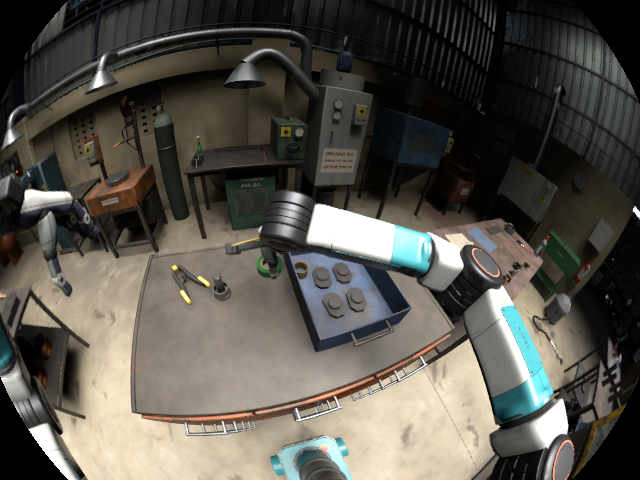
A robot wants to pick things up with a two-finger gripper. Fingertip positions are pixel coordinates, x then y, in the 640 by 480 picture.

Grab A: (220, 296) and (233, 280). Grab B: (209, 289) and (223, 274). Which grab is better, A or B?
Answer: B

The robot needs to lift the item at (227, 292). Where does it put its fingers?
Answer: [[208, 282], [229, 285]]

